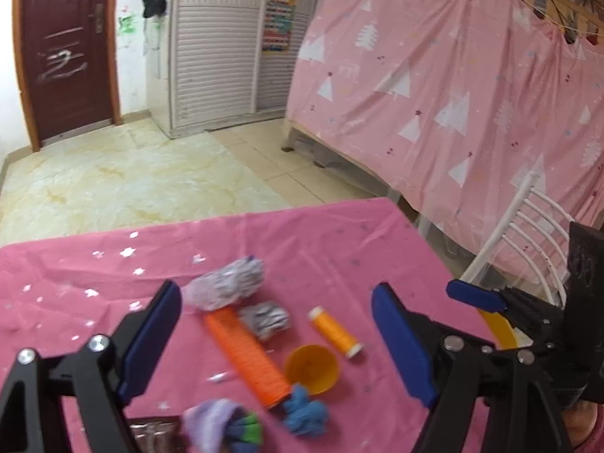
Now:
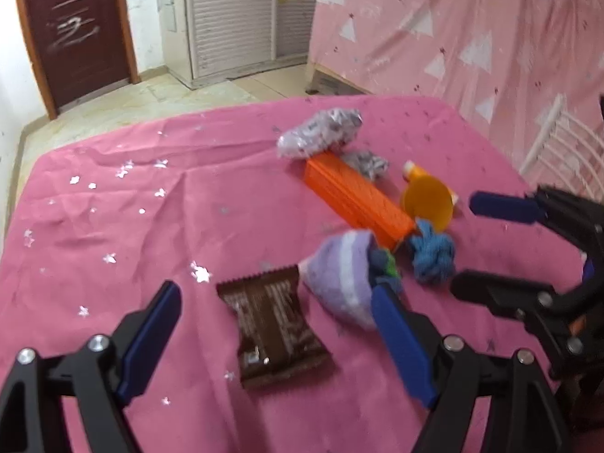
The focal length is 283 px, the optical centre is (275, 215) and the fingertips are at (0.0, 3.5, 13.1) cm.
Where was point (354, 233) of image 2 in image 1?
[223, 404]
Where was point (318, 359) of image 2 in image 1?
out of view
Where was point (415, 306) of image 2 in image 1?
out of view
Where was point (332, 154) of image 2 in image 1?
[230, 309]
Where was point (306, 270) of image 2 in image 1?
[187, 421]
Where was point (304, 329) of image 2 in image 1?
out of view
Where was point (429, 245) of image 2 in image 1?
[298, 413]
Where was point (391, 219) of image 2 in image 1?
[267, 385]
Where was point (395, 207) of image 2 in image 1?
[275, 373]
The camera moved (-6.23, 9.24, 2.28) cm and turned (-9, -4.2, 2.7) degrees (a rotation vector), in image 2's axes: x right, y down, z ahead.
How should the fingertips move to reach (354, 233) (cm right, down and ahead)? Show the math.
In image 1: (223, 404)
Lens distortion: too large to triangulate
Depth ≈ 15.1 cm
Right of the camera = (x − centre x) × depth / focal length = (354 − 275) × 15.1 / 283 = 4.2 cm
Down from the camera = (y − centre y) × depth / focal length = (233 − 215) × 15.1 / 283 = 1.0 cm
Offset = (right, down, depth) − fingertips = (4.2, 1.0, 15.1) − (0.0, 3.5, 13.1) = (4.2, -2.5, 2.0) cm
Between the fingers? no
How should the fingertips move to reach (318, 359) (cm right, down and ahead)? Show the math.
In image 1: out of view, so can't triangulate
Depth ≈ 12.9 cm
Right of the camera ≈ 2.2 cm
Down from the camera ≈ 7.3 cm
Offset = (right, down, depth) − fingertips = (2.2, 7.3, 12.9) − (0.0, 3.5, 13.1) = (2.2, 3.8, -0.2) cm
Between the fingers? no
